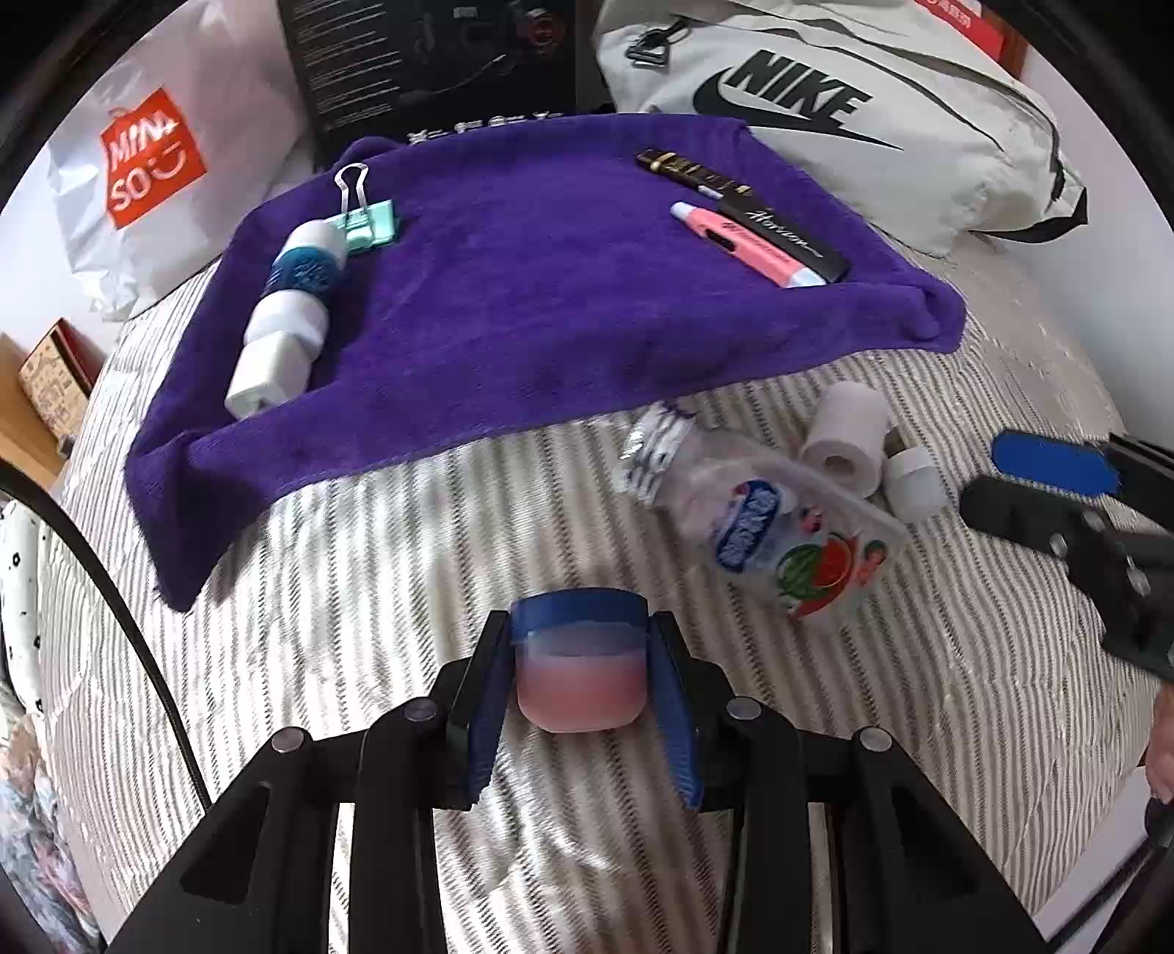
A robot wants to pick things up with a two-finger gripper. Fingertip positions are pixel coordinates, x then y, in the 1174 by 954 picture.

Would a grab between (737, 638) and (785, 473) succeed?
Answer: Yes

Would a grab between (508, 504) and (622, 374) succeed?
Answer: No

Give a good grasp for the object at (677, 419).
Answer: [[723, 676], [756, 426]]

